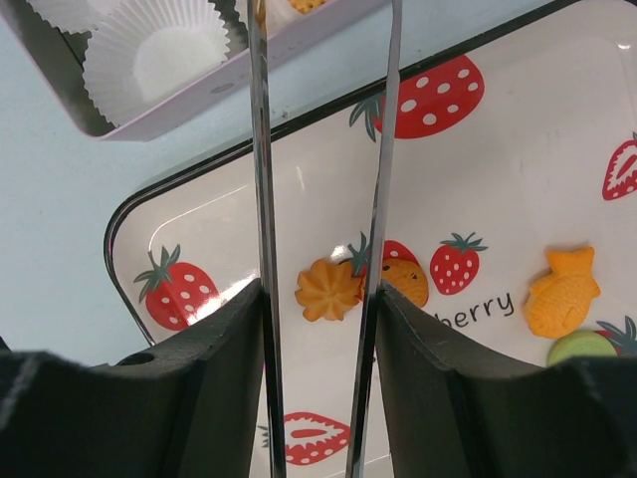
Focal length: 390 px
Operator: For the orange cookie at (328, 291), the stationary target, which direction must the tray at (525, 154) be moved horizontally in the image? Format: JSON
Robot: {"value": "left"}
Operator: For reaching the tray at (525, 154), does the orange cookie go up or down in the picture? Format: JSON
Robot: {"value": "up"}
